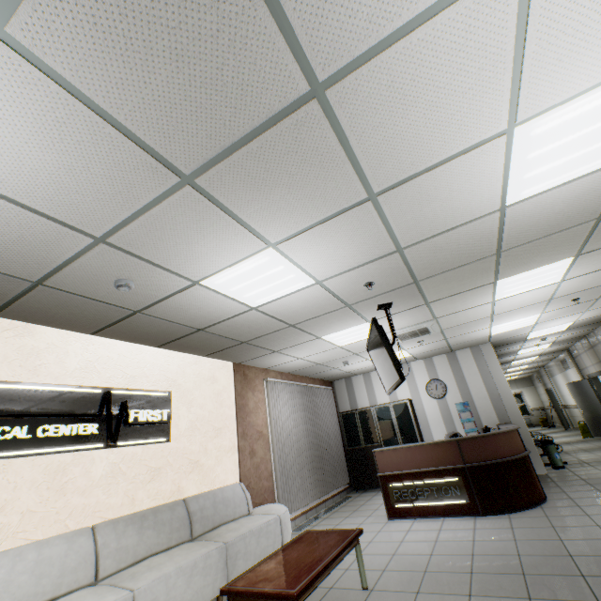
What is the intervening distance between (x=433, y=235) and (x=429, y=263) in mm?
605

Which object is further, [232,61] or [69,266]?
[69,266]

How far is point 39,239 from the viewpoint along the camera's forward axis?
7.64 ft

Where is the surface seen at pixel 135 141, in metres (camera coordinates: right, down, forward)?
(-0.96, -0.93, 1.76)

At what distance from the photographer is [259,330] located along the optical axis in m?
4.84

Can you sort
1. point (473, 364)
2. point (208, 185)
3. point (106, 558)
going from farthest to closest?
point (473, 364)
point (106, 558)
point (208, 185)

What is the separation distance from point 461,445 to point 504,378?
3797 millimetres

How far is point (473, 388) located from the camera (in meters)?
8.45

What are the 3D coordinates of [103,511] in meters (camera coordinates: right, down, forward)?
(-2.31, 2.48, 3.53)

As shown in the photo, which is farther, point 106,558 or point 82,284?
point 106,558

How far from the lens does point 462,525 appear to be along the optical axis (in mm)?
4773

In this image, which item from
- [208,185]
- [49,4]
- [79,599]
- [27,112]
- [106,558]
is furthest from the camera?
[106,558]

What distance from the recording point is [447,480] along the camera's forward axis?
537cm

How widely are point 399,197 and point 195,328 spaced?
3285mm

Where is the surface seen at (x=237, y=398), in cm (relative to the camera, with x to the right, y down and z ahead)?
(-128, 199, 609)

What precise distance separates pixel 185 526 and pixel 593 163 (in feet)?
19.5

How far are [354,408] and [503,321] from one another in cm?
525

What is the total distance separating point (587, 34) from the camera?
1.59 meters

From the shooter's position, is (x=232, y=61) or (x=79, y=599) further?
(x=79, y=599)

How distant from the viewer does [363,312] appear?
15.9 ft

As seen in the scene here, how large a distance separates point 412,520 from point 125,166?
672 cm

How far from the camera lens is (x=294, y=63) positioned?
151cm

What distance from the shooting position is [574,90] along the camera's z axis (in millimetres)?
1876
